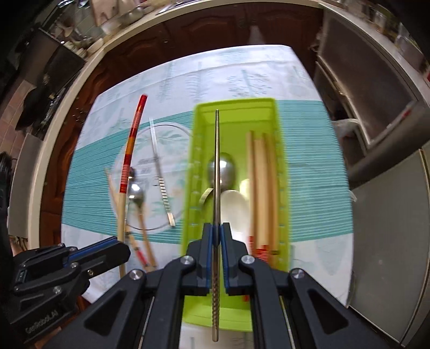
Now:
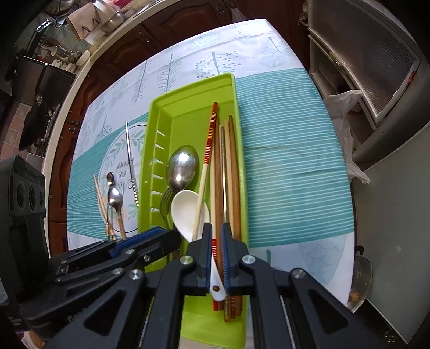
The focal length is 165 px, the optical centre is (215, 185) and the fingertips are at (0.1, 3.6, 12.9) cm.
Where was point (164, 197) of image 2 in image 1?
[203, 197]
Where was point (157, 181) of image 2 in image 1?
[197, 182]
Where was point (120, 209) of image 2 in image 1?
[141, 206]
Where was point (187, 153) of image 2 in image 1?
[224, 160]
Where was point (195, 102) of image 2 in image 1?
[233, 115]
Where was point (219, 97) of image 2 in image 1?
[256, 116]
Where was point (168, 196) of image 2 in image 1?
[207, 197]
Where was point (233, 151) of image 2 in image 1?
[270, 164]
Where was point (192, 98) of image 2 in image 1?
[232, 112]
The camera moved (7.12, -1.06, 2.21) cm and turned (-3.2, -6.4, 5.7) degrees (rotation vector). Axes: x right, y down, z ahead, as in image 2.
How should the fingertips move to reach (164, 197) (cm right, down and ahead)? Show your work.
Same point in image 1: (203, 197)
Lens distortion: small
With the camera's turn undone = (203, 197) rotated by (3.2, 6.4, -5.7) degrees = (222, 188)
Disparity in x = 222 − 164 = 58 px
Pixels from centre = 222 − 215 = 7 px
Depth = (focal length × move right − pixels from centre × move ahead) ÷ disparity = (165 × 7.12 − 7 × 2.21) ÷ 58 = (1174.8 − 15.47) ÷ 58 = 1159.33 ÷ 58 = 20.0 cm
Right of the camera ≈ -6.5 cm
Down from the camera ≈ 1.5 cm
Offset = (right, down, depth) − fingertips = (-6.5, 1.5, 20.0) − (0.1, 3.6, 12.9) = (-6.6, -2.1, 7.1) cm
Would the fingertips close on that exact spot? no
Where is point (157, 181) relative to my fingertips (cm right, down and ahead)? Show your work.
Same point in image 1: (197, 182)
Lens distortion: small
With the camera's turn undone = (197, 182) rotated by (3.2, 6.4, -5.7) degrees = (215, 174)
Disparity in x = 215 − 157 = 58 px
Pixels from centre = 215 − 215 = 0 px
Depth = (focal length × move right − pixels from centre × move ahead) ÷ disparity = (165 × 7.12 − 0 × 2.21) ÷ 58 = (1174.8 − 0) ÷ 58 = 1174.8 ÷ 58 = 20.3 cm
Right of the camera ≈ -7.5 cm
Down from the camera ≈ -0.4 cm
Offset = (right, down, depth) − fingertips = (-7.5, -0.4, 20.3) − (0.1, 3.6, 12.9) = (-7.6, -4.0, 7.4) cm
Would the fingertips close on that exact spot? no
